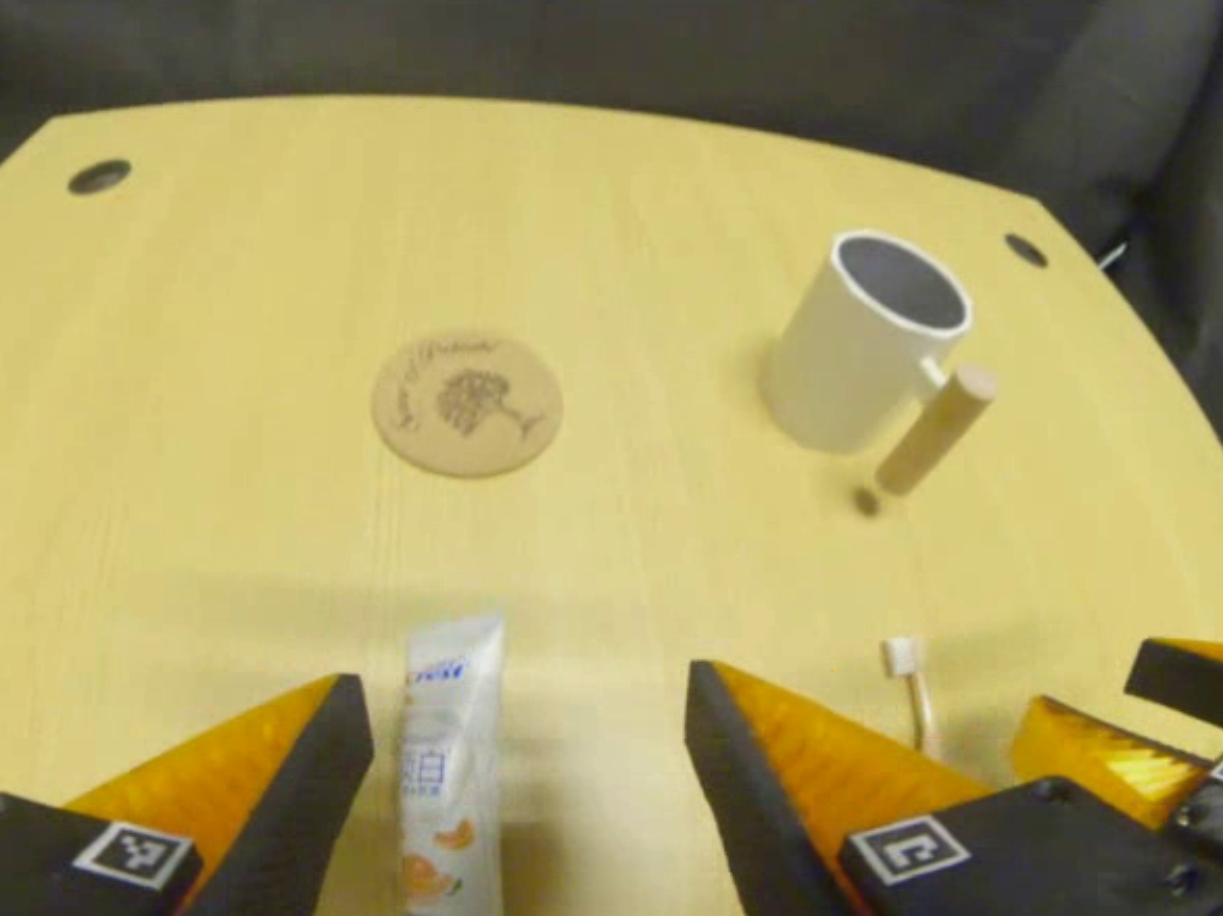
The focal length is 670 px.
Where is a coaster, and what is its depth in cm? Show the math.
Pixel: (470, 405)
Edges: (374, 404), (562, 404)
Size in pixels = 562 − 374 = 188 px
True size ≈ 9.9 cm
Depth = focal length × true size ÷ size in pixels = 670 × 9.9 ÷ 188 = 35.3 cm
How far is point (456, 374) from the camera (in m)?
0.364
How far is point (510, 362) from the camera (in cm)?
37.6
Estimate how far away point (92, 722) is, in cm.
20.7
